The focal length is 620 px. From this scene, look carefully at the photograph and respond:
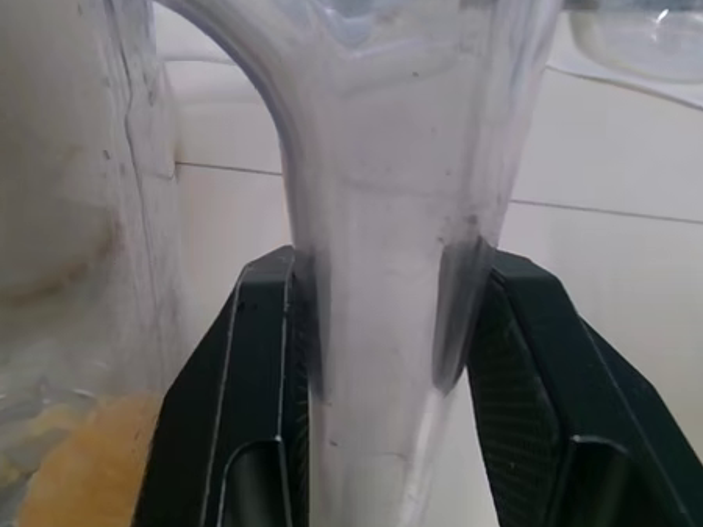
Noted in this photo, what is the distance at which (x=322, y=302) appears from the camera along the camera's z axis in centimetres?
7.9

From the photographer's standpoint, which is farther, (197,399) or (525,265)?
(525,265)

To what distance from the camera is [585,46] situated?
41.3 cm

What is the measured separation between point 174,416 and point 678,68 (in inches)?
16.16

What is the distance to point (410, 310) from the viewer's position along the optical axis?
0.246 ft

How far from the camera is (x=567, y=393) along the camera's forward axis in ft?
0.211

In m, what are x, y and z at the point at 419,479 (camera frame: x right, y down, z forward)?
(0.011, 0.037, 0.108)

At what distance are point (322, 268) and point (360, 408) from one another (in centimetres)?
2.3

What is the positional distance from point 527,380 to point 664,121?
1.094 feet

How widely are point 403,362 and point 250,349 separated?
2.2cm

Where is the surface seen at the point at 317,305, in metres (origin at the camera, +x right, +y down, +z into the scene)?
(-0.004, 0.005, 0.079)

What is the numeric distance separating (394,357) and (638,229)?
23.5 centimetres

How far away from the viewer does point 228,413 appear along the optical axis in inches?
2.40

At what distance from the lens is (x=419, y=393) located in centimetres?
8.6

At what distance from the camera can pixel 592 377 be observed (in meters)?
0.067

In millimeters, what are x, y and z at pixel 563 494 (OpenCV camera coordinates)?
(21, 23, 64)

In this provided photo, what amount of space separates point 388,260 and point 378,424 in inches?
1.18

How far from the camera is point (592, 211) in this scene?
28.6cm

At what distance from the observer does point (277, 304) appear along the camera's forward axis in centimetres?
7.4
